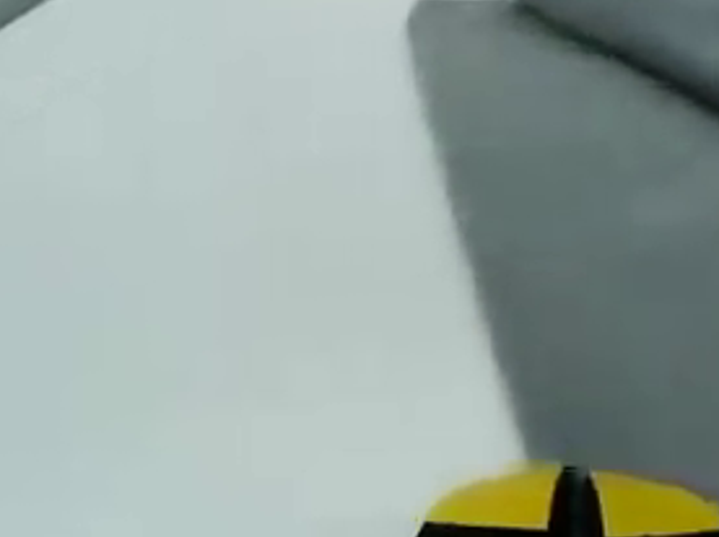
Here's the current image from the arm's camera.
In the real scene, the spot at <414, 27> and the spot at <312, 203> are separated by 15.4 cm, point to point.
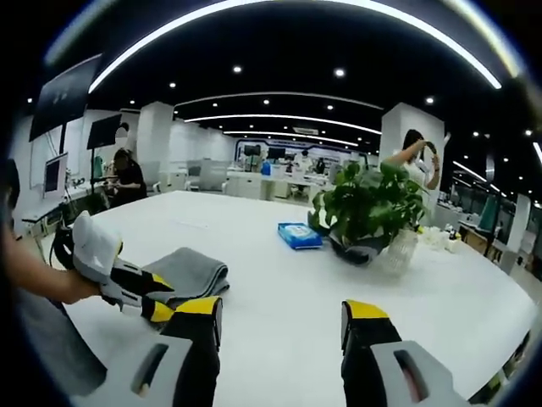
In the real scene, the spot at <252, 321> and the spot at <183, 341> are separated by 24.5 cm, point to point.
